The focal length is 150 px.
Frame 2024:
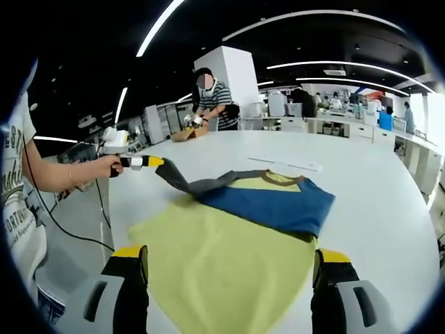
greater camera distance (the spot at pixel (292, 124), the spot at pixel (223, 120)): the spot at pixel (292, 124)
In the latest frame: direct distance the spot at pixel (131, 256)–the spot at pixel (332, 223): 304 millimeters
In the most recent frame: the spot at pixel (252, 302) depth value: 139 millimeters
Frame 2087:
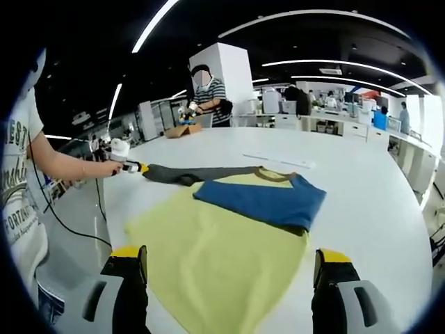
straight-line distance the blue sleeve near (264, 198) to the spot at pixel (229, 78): 3222 millimeters
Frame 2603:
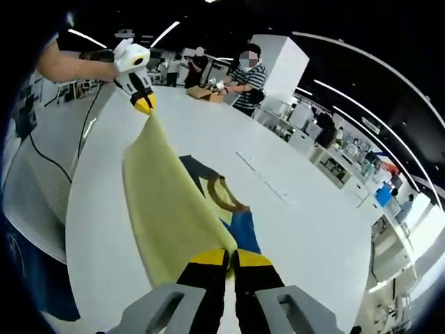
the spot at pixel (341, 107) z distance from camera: 3997 millimeters
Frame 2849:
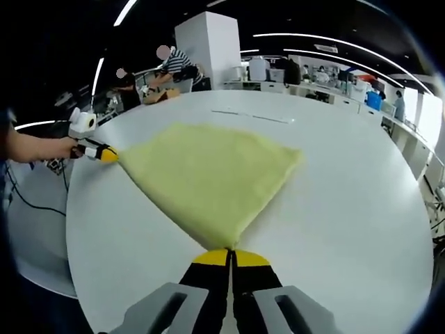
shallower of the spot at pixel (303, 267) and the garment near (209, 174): the spot at pixel (303, 267)
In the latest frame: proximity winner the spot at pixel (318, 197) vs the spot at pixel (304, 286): the spot at pixel (304, 286)
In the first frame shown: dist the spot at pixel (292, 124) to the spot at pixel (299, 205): 2240 millimeters
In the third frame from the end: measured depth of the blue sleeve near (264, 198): 329 millimeters
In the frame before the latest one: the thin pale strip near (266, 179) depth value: 496 millimeters
